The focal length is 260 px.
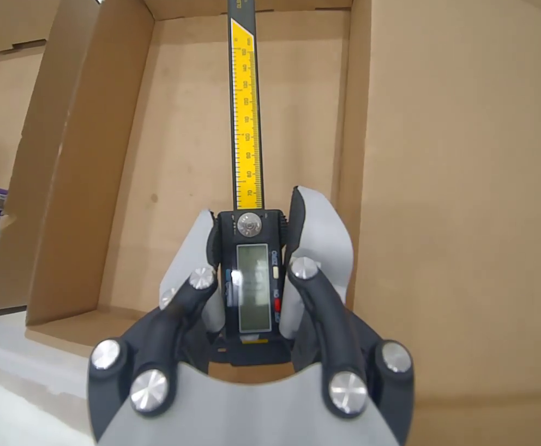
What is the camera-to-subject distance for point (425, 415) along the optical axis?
14.0 centimetres

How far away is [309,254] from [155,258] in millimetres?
176

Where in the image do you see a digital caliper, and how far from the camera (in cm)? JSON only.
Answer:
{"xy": [247, 101], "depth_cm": 13.1}

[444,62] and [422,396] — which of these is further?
[444,62]

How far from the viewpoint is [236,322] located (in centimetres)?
11.1

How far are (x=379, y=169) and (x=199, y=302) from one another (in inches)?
4.84

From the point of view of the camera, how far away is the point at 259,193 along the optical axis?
0.416ft

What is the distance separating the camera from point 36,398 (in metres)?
0.22

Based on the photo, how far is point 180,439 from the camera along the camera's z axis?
5.1cm

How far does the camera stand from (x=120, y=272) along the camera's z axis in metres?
0.23

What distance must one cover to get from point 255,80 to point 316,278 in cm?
10.6

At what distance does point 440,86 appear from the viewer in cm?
16.4

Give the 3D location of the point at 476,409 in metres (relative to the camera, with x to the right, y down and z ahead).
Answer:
(0.115, 0.104, 0.145)

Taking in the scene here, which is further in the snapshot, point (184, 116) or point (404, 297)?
point (184, 116)

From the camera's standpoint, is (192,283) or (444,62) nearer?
(192,283)

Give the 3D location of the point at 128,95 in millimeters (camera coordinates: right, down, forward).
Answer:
(-136, -123, 236)

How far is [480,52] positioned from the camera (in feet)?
0.57

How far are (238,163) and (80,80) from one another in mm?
167
